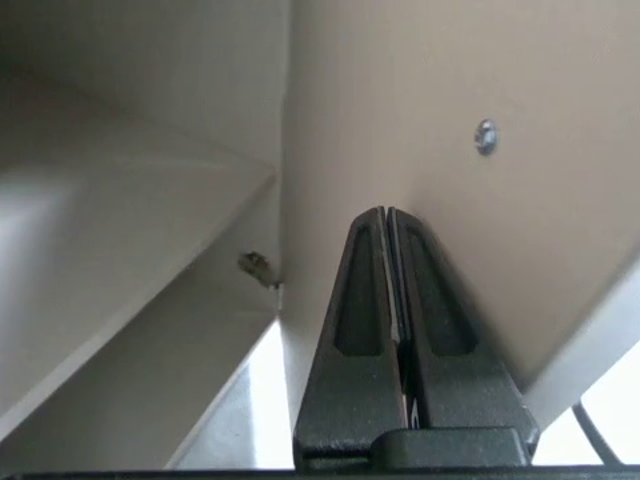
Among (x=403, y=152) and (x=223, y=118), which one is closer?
(x=403, y=152)

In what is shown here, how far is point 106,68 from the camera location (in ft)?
1.67

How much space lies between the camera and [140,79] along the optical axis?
50.3 cm

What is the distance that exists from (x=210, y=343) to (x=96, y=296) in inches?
11.81

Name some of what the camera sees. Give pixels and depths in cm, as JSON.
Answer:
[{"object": "shelf", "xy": [90, 240], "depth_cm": 36.7}]

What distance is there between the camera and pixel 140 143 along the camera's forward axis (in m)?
0.49

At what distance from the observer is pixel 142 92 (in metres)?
0.52

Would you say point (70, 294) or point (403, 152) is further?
point (70, 294)

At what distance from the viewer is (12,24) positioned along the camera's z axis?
51.6cm

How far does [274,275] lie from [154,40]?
1.040 ft

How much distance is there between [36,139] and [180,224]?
18.9cm

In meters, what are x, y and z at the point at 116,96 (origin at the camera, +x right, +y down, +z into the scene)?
(-0.237, -0.168, 0.530)

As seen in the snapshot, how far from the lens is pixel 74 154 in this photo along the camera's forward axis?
45.1 cm

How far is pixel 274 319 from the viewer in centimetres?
66.0

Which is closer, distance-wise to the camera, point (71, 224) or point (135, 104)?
point (71, 224)

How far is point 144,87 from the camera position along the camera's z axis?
508 millimetres

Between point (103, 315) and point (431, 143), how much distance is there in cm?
27.5

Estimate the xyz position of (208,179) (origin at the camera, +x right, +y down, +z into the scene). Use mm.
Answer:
(-115, -63, 467)
